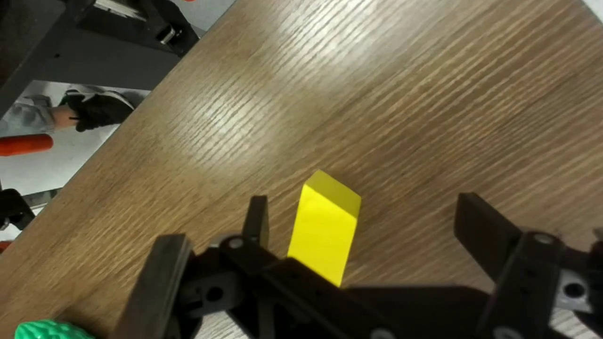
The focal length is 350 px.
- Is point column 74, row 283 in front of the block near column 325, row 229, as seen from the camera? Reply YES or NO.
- NO
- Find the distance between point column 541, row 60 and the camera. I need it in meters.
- The camera is 0.166 meters from point column 541, row 60.
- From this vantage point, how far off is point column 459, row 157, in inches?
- 7.2 inches, roughly.
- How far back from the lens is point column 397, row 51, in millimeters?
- Roughly 180 millimeters from the viewpoint.
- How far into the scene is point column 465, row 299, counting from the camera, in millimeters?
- I'd say 92 millimeters.
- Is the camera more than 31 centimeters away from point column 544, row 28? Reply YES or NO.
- NO
